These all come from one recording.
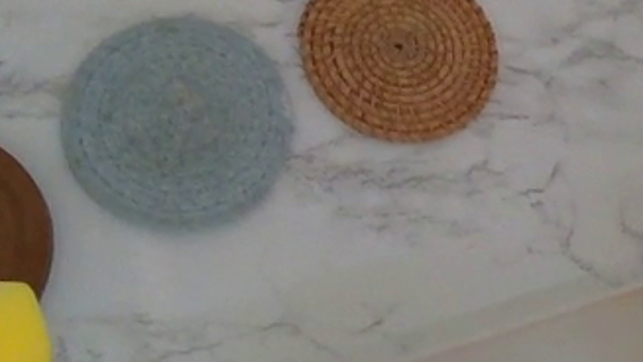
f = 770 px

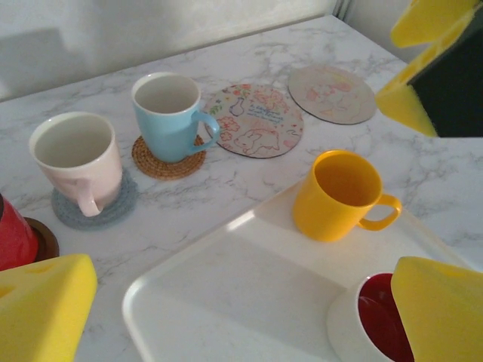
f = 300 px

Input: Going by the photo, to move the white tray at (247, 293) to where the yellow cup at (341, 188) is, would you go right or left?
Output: right
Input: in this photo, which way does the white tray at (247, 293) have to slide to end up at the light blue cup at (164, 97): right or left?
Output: left
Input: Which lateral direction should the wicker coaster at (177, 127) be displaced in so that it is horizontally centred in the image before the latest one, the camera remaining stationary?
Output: right
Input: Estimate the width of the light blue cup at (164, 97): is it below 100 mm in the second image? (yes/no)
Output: yes
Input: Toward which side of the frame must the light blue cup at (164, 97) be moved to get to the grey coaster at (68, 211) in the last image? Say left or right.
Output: left
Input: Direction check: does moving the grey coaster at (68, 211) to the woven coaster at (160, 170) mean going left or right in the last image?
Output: right
